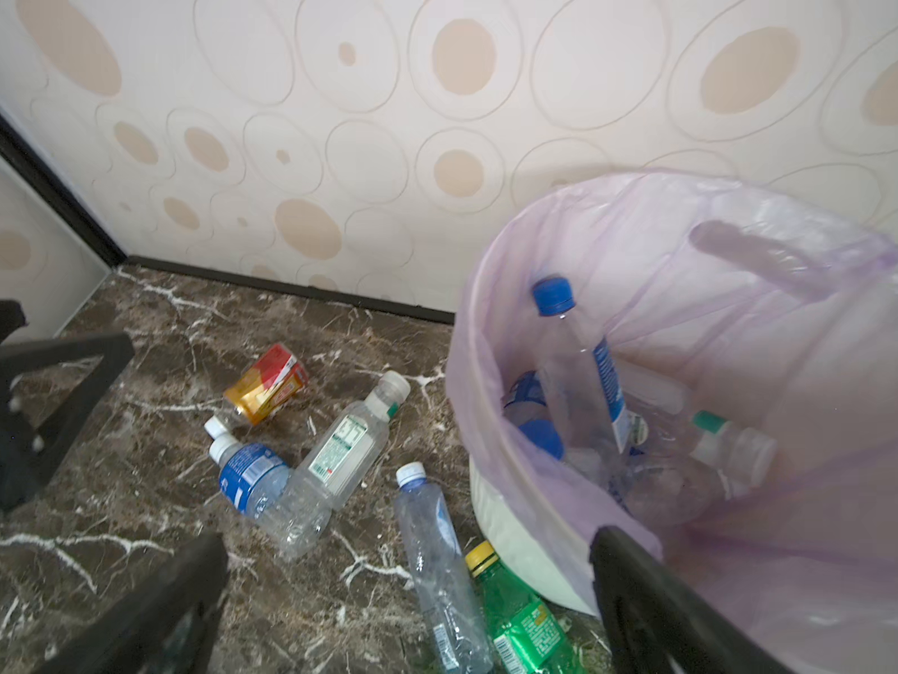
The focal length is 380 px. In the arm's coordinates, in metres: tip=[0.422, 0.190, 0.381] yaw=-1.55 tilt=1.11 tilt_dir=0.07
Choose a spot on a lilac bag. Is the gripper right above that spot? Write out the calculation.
Lilac bag: pixel (629, 244)
Spot straight below the gripper: (434, 610)
Gap right in the picture ≈ 0.173 m
Gap up in the picture ≈ 0.220 m
Picture right, in the arm's axes = (cos(yaw), sin(yaw)) = (cos(-1.55), sin(-1.55)) = (0.021, -1.000)
Picture up, in the arm's axes = (-sin(yaw), cos(yaw)) = (1.000, 0.021)
Move = gap right * picture right + gap up * picture up = 0.173 * (0.021, -1.000) + 0.220 * (1.000, 0.021) = (0.224, -0.168) m
Target = tip + move = (0.422, 0.190) + (0.224, -0.168) = (0.646, 0.022) m
Distance to move = sqrt(0.224^2 + (-0.168)^2) = 0.280 m
Lined up (within 0.02 m)? 0.280 >= 0.02, so no
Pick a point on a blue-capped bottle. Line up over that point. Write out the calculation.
Blue-capped bottle: pixel (571, 374)
Spot straight below the gripper: (434, 610)
Gap right in the picture ≈ 0.125 m
Gap up in the picture ≈ 0.148 m
Picture right, in the arm's axes = (cos(yaw), sin(yaw)) = (cos(-1.55), sin(-1.55)) = (0.021, -1.000)
Picture up, in the arm's axes = (-sin(yaw), cos(yaw)) = (1.000, 0.021)
Move = gap right * picture right + gap up * picture up = 0.125 * (0.021, -1.000) + 0.148 * (1.000, 0.021) = (0.151, -0.122) m
Target = tip + move = (0.422, 0.190) + (0.151, -0.122) = (0.573, 0.068) m
Distance to move = sqrt(0.151^2 + (-0.122)^2) = 0.194 m
Lined up before moving (within 0.02 m)? 0.194 >= 0.02, so no
